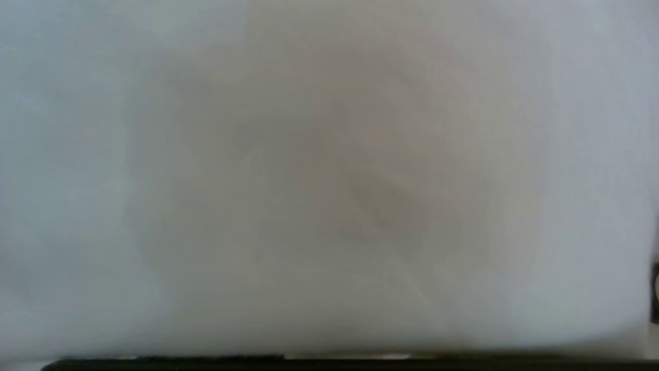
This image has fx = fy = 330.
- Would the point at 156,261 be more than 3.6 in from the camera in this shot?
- Yep
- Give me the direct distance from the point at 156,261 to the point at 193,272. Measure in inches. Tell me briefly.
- About 0.7 in, straight-line.
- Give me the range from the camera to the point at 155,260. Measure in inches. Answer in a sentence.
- I'd estimate 6.3 in.
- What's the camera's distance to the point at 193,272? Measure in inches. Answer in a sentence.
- I'd estimate 6.2 in.
